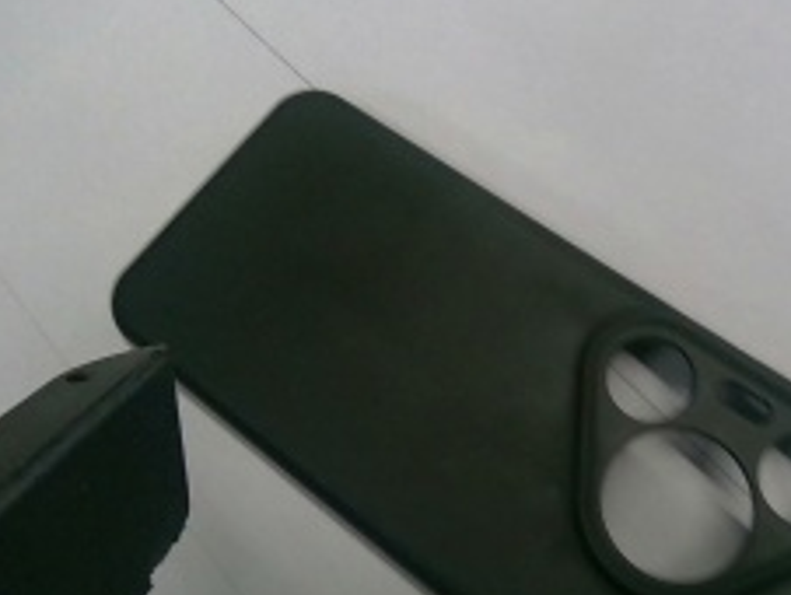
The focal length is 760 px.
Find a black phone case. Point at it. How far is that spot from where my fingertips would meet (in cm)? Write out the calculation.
Where the fingertips would meet: pixel (541, 379), depth ≈ 11.2 cm
Black phone case: pixel (393, 327), depth ≈ 16.8 cm
Forward = object depth - fingertip depth = 16.8 - 11.2 = 5.6 cm
Right of the fingertips ≈ -2.8 cm
Down from the fingertips ≈ -0.8 cm
Distance = sqrt(forward^2 + right^2 + down^2) = sqrt(5.6^2 + (-2.8)^2 + (-0.8)^2) = 6.3 cm
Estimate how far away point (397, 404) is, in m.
0.16
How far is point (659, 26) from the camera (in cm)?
20.0
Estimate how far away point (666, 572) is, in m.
0.16
